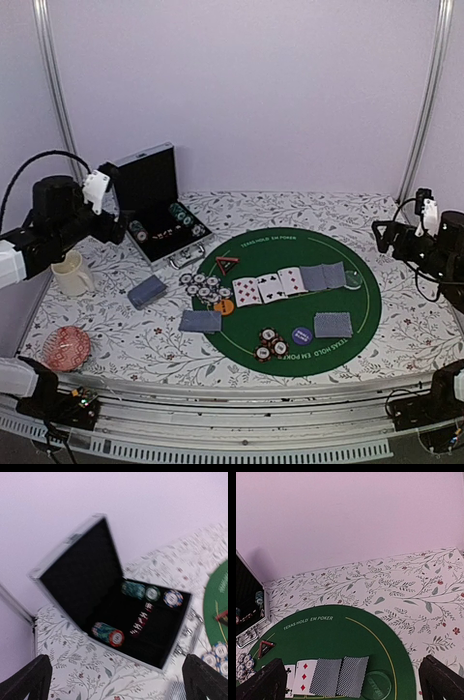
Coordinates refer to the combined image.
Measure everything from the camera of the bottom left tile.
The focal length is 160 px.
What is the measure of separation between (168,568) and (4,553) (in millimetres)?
509

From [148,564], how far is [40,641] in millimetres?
435

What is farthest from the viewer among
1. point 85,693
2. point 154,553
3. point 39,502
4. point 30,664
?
point 154,553

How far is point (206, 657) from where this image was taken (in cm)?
27.5

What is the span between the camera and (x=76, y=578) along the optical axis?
321 mm

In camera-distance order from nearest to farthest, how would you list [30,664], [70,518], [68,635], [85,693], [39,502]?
[30,664], [85,693], [39,502], [70,518], [68,635]

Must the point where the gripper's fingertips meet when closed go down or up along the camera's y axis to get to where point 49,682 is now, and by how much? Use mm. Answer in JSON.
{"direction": "down", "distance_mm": 17}

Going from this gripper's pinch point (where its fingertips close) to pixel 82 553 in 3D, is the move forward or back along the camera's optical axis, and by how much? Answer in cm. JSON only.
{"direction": "forward", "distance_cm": 21.6}

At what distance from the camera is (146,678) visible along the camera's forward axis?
29.5cm

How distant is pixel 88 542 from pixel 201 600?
1.016 ft

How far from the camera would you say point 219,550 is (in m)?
0.471

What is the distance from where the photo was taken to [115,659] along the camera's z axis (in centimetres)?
34.8

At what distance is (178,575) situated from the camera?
1.510 ft

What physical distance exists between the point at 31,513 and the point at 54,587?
0.248 m

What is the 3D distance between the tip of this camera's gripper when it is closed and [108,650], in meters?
0.297

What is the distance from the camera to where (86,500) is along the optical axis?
398mm

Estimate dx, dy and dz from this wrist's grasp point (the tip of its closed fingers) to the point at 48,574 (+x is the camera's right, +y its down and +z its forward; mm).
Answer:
(-112, -70, 160)

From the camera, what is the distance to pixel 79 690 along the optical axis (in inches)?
12.45

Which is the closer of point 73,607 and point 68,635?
point 73,607

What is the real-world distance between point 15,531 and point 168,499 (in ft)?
1.589

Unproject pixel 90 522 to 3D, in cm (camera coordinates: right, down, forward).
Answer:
(-5.1, -13.5, 32.2)

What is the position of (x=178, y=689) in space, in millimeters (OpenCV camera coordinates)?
(125, 204, 256)

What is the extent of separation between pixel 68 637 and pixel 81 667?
0.104m

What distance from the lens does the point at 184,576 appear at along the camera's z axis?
0.448 metres

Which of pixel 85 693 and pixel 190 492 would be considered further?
pixel 190 492

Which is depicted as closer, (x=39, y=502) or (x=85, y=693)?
(x=85, y=693)

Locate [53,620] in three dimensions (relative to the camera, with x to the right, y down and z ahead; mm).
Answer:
(-199, 113, 500)
